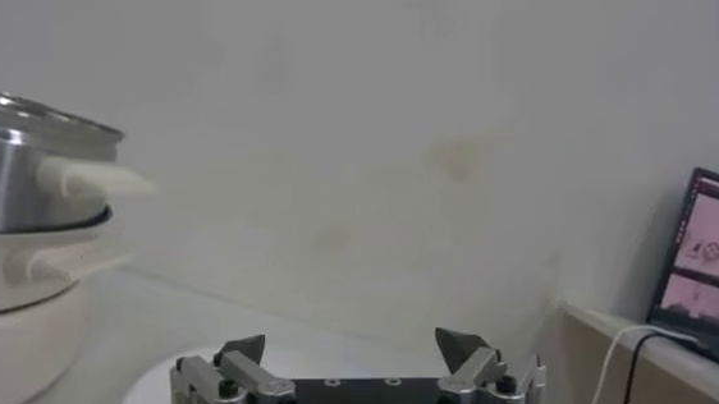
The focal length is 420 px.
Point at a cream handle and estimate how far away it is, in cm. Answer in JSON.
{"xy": [69, 178], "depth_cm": 26.6}
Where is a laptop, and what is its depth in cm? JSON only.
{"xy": [695, 303], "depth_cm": 64.6}
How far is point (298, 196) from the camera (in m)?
0.649
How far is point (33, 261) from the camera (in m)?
0.266
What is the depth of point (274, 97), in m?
0.627
